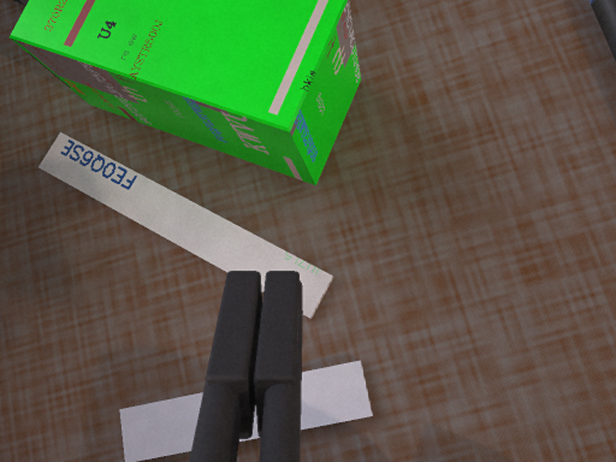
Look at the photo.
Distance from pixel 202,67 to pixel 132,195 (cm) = 7 cm
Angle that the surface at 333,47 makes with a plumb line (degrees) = 1 deg
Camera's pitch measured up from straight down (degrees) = 16 deg
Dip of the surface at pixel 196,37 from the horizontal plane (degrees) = 0 deg
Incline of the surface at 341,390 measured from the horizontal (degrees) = 0 deg
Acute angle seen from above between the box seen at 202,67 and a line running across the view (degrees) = 23 deg
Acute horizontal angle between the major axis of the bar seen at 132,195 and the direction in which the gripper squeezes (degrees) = 29 deg
